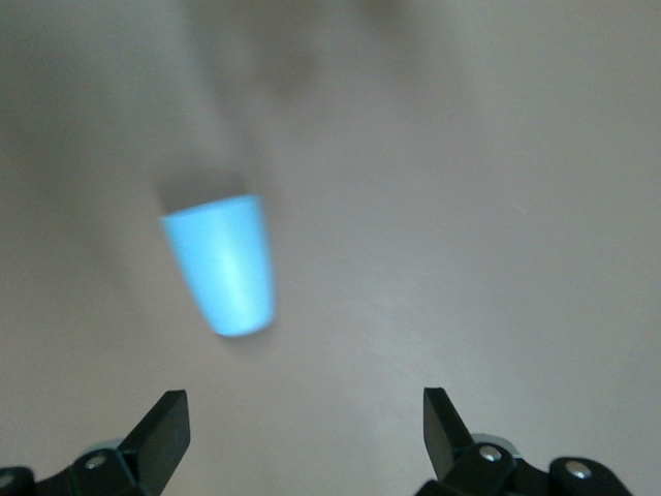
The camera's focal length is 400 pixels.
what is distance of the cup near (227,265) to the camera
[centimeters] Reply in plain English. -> The distance from the camera to the cup near (227,265) is 31.7 cm.
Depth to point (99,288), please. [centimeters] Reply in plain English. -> The scene depth at point (99,288) is 36.2 cm.
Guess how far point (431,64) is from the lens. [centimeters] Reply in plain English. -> The estimated depth of point (431,64) from the camera is 36.2 cm.
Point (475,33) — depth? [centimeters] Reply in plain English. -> Point (475,33) is at a depth of 36.3 cm.
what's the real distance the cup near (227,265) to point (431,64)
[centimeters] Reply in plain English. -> The 3D distance between the cup near (227,265) and point (431,64) comes to 25.4 cm.
